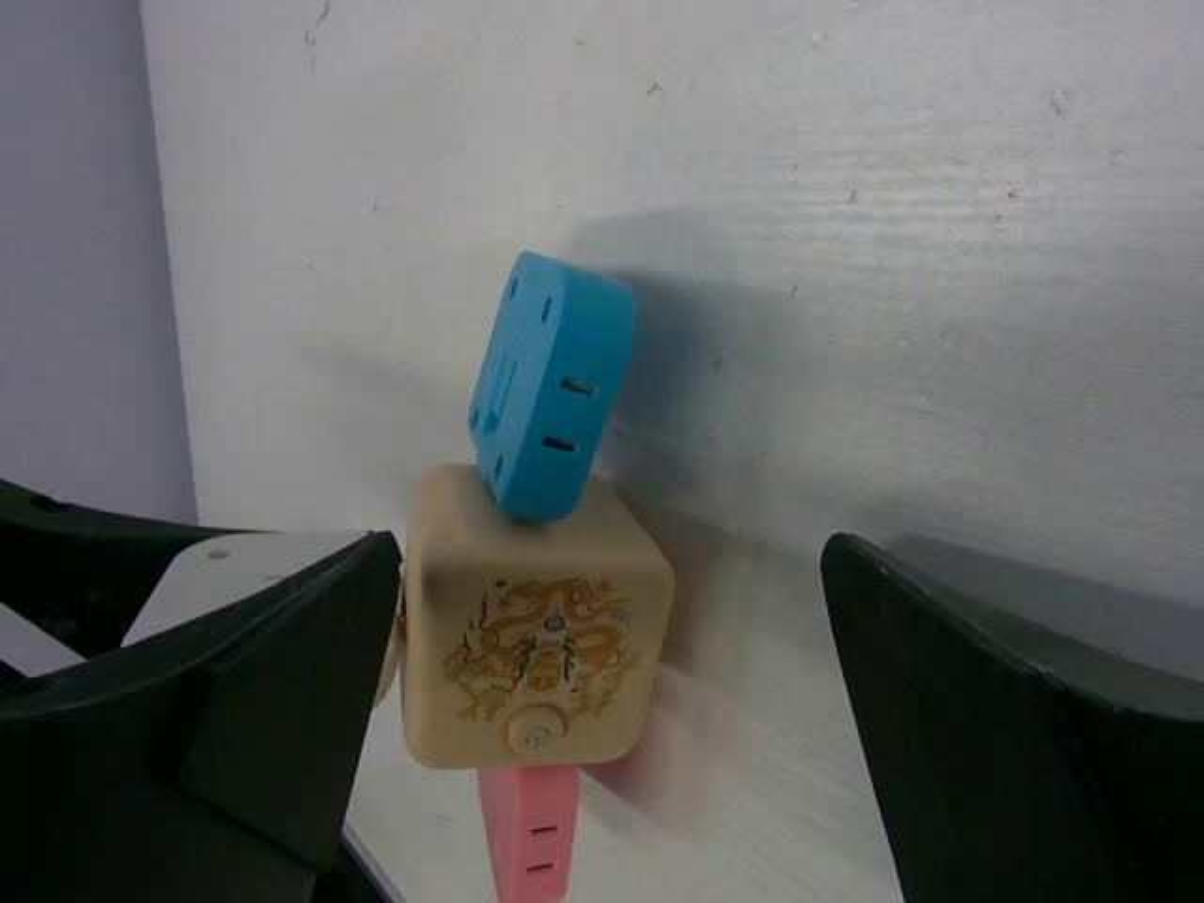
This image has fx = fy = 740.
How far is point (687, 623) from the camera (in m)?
0.201
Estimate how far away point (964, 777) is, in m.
0.090
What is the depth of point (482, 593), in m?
0.154
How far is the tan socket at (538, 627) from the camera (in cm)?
17.2
